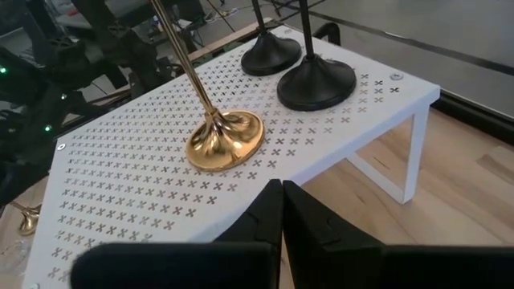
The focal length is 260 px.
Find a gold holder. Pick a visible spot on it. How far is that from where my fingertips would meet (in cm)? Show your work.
Where the fingertips would meet: pixel (282, 191), depth ≈ 10.9 cm
Gold holder: pixel (29, 212), depth ≈ 44.9 cm
Ahead = object depth − fingertip depth = 44.9 − 10.9 = 34.0 cm
Right of the fingertips ≈ -40.7 cm
Down from the fingertips ≈ 9.5 cm
Distance = √(ahead² + right² + down²) = √(34.0² + (-40.7)² + 9.5²) = 53.9 cm
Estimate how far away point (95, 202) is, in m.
0.203
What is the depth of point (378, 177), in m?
0.323
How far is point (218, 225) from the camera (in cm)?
16.2
